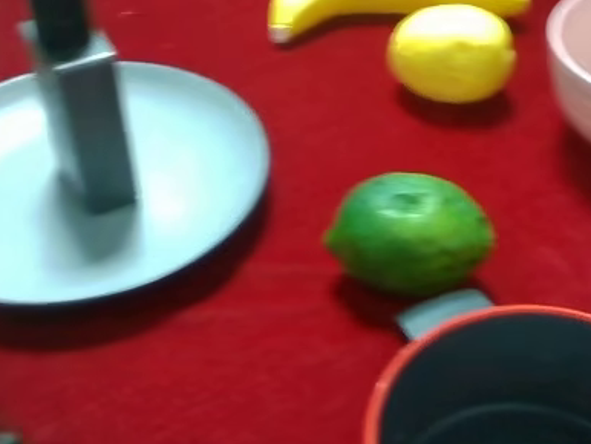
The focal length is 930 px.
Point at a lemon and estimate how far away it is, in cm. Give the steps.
Location: (452, 49)
Edge pixels: (386, 53), (515, 53)
Apparent size = 515 - 386 = 129 px
Actual size ~ 8.6 cm
Distance = focal length * actual size / apparent size = 930 * 8.6 / 129 = 62.0 cm
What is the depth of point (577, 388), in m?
0.435
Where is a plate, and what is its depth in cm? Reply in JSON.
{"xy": [181, 215], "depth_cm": 54.7}
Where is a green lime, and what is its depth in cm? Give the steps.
Location: (411, 231)
Edge pixels: (344, 200), (477, 267)
Apparent size = sqrt((477 - 344)**2 + (267 - 200)**2) = 149 px
Actual size ~ 7.8 cm
Distance = focal length * actual size / apparent size = 930 * 7.8 / 149 = 48.7 cm
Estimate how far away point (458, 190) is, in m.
0.496
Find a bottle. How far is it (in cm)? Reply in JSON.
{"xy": [83, 101], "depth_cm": 48.9}
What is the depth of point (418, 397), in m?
0.418
